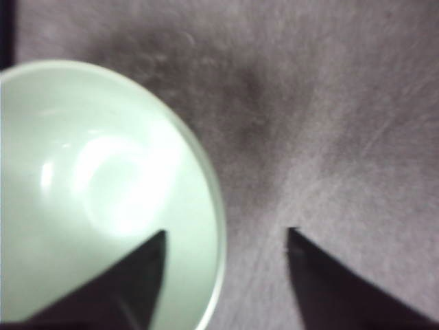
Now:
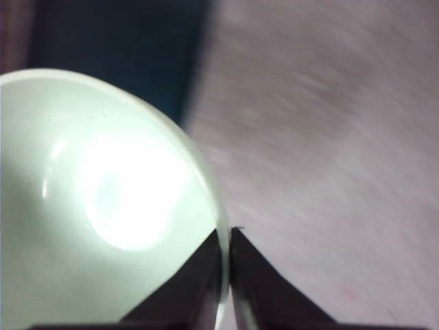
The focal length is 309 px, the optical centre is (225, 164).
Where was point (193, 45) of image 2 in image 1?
out of view
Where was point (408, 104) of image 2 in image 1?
[268, 40]
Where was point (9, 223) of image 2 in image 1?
out of view
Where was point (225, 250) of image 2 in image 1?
on the gripper
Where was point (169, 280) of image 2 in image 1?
on the gripper
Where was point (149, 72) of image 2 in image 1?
out of view
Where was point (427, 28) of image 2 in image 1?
out of view
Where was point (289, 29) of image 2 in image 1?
out of view
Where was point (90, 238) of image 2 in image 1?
out of view
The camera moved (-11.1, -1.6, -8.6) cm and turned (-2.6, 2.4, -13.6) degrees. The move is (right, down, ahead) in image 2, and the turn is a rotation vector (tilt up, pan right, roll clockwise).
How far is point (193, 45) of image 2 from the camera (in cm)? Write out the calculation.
Same point in image 1: out of view, so can't triangulate
Estimated depth ≈ 25.7 cm
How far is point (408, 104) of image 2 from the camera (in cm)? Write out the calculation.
Same point in image 1: (268, 40)
Lens distortion: small
Without the rotation = (268, 40) rotated by (2.6, -2.4, 13.6) degrees = (286, 37)
Parallax in x = 286 - 408 = -122 px
Pixels from centre = 286 - 225 = 61 px
Depth = (focal length · move right - pixels from centre · move ahead) / parallax = (309 · (-11.1) - 61 · (-8.6)) / (-122) = (-3429.9 - (-524.6)) / (-122) = -2905.3 / (-122) = 23.8 cm
